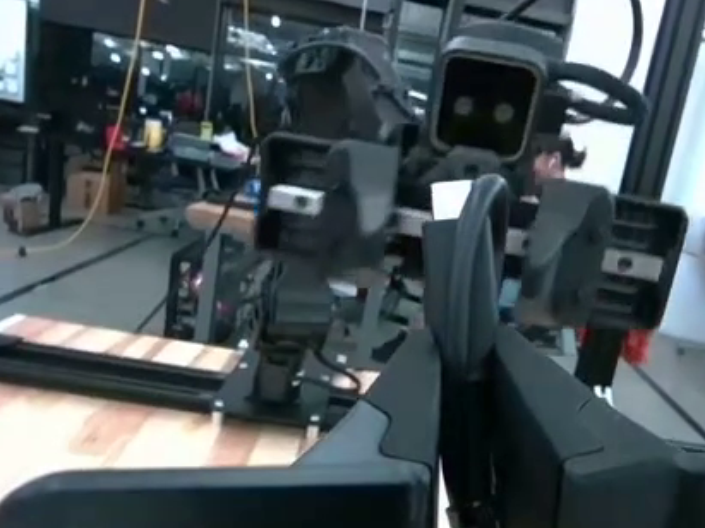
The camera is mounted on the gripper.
What's the z-distance of the spot at pixel column 204, row 81 from the camera?
[a] 443.5 centimeters
[b] 1384.8 centimeters
[c] 783.7 centimeters
[a]
How far back from the lens is the spot at pixel column 216, row 395?
[a] 65.9 centimeters
[b] 32.3 centimeters
[c] 134.7 centimeters
[d] 275.2 centimeters
[a]
Which is more close to camera, the spot at pixel column 11, row 242 or the spot at pixel column 265, row 364?
[a] the spot at pixel column 11, row 242
[b] the spot at pixel column 265, row 364
[b]
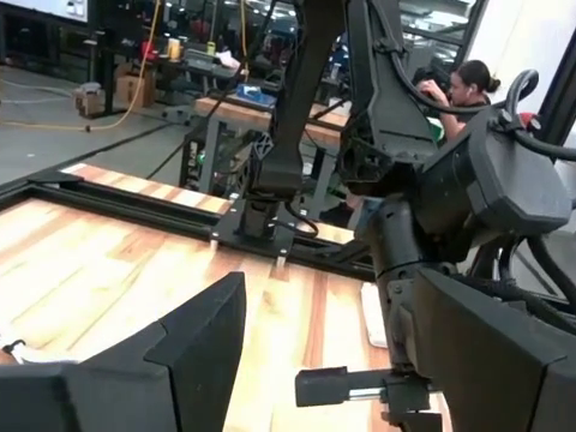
What's the z-distance of the spot at pixel column 217, row 313 from the camera?
[a] 31.4 centimeters
[b] 7.8 centimeters
[c] 3.9 centimeters
[d] 15.7 centimeters
[b]
How far back from the lens is the spot at pixel column 33, row 49?
[a] 256.1 centimeters
[b] 1541.6 centimeters
[c] 465.9 centimeters
[d] 847.5 centimeters
[c]
Which is more close to camera, the spot at pixel column 263, row 405 or the spot at pixel column 400, row 189?
[a] the spot at pixel column 263, row 405
[b] the spot at pixel column 400, row 189
[b]
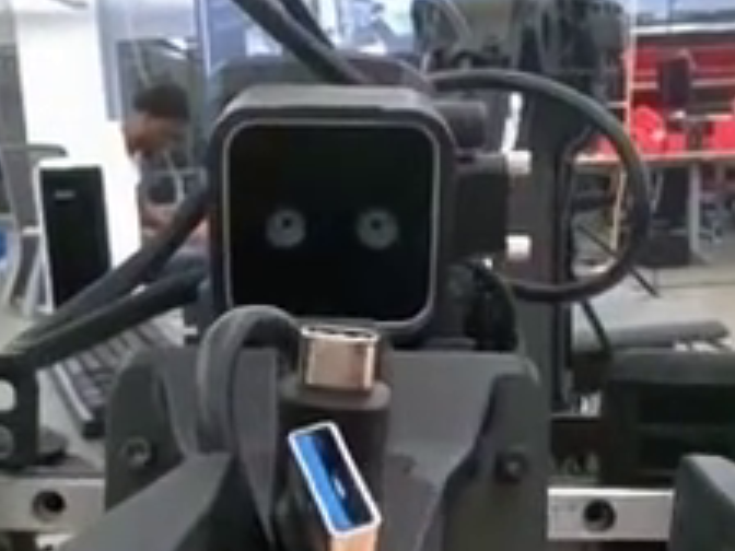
What's the z-distance of the spot at pixel column 382, row 198 from the camera?
[a] 10.2 centimeters
[b] 4.7 centimeters
[c] 21.8 centimeters
[c]
How far back from the lens is the spot at pixel column 142, row 378?
[a] 38.2 centimeters
[b] 18.3 centimeters
[c] 8.7 centimeters
[d] 4.2 centimeters
[b]
Which is more close to camera, the spot at pixel column 24, row 532 or the spot at pixel column 96, row 44?
[a] the spot at pixel column 96, row 44
[b] the spot at pixel column 24, row 532
[b]
